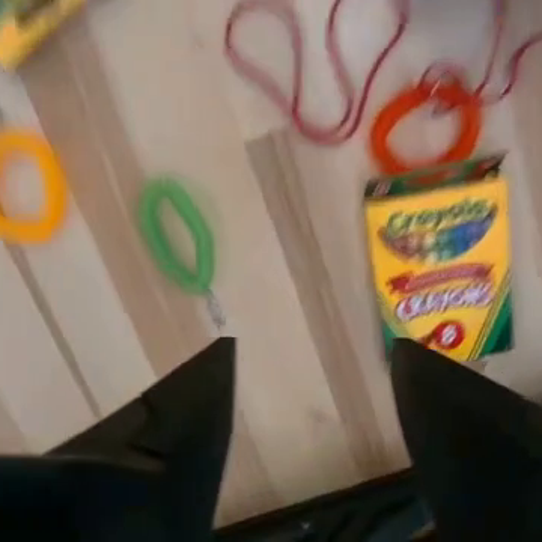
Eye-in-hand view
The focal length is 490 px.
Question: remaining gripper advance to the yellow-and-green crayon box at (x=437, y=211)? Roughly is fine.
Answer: About 6 in.

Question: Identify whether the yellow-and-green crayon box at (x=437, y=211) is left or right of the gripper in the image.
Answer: Right.

